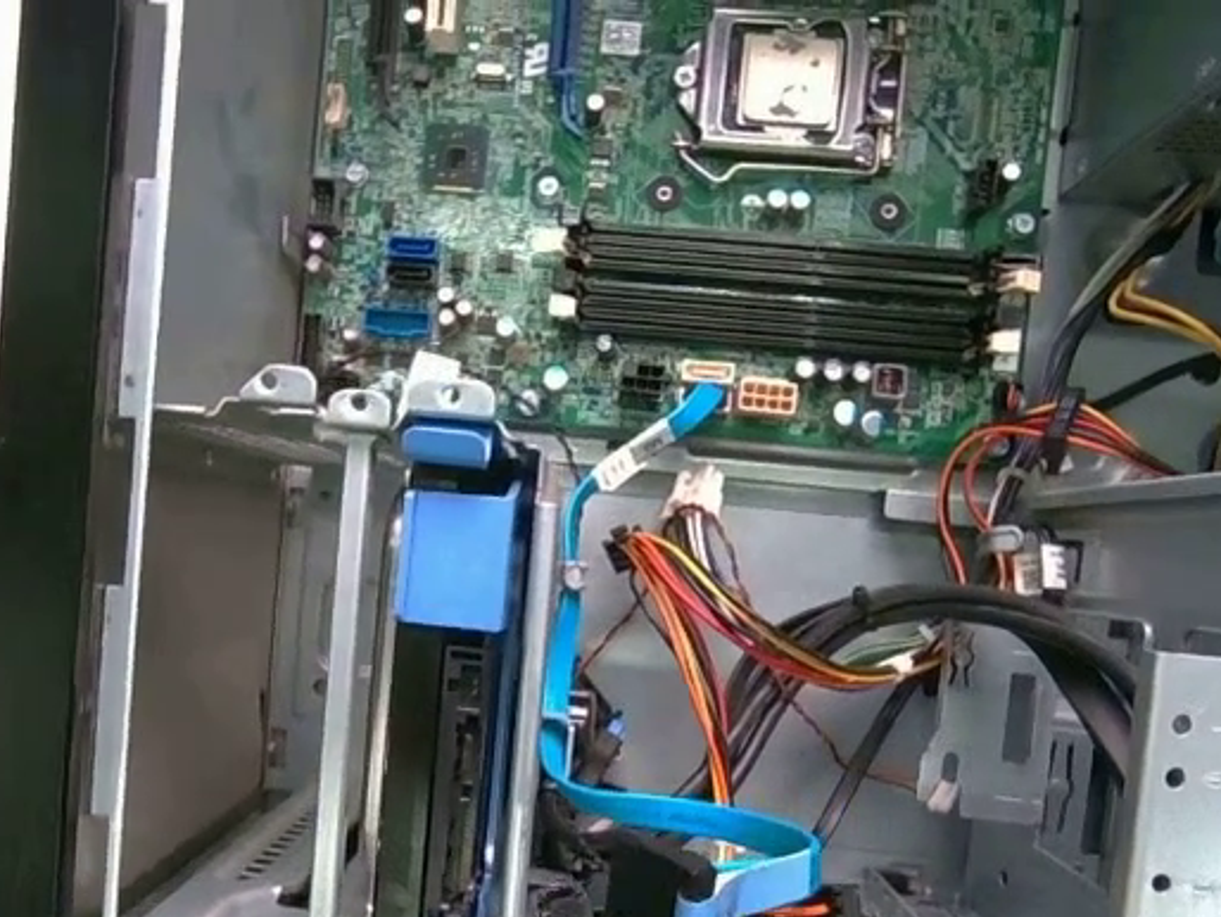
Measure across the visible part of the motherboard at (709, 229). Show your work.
True size ≈ 24.7 cm
Edges: (307, 229), (1036, 229)
Apparent size = 1036 - 307 = 729 px
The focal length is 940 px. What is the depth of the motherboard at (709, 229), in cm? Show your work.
Distance = focal length × true size / apparent size = 940 × 24.7 / 729 = 31.8 cm
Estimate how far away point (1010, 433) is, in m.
0.291
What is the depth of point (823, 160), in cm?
31.6
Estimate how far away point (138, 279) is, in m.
0.179
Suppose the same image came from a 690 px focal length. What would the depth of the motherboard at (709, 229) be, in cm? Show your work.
Distance = focal length × true size / apparent size = 690 × 24.7 / 729 = 23.4 cm
